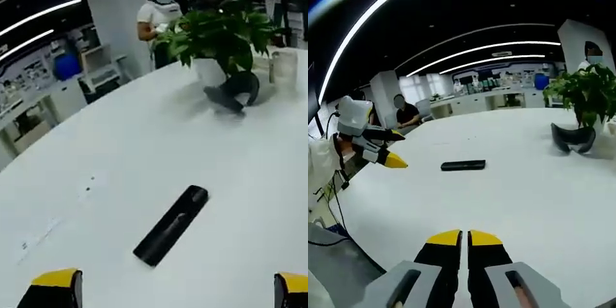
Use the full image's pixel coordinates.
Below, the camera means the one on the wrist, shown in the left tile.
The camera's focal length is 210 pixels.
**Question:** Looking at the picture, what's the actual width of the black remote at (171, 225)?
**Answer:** 0.038 meters

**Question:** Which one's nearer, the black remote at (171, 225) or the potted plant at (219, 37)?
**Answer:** The black remote

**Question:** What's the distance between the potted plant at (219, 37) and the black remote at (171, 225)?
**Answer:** 0.484 meters

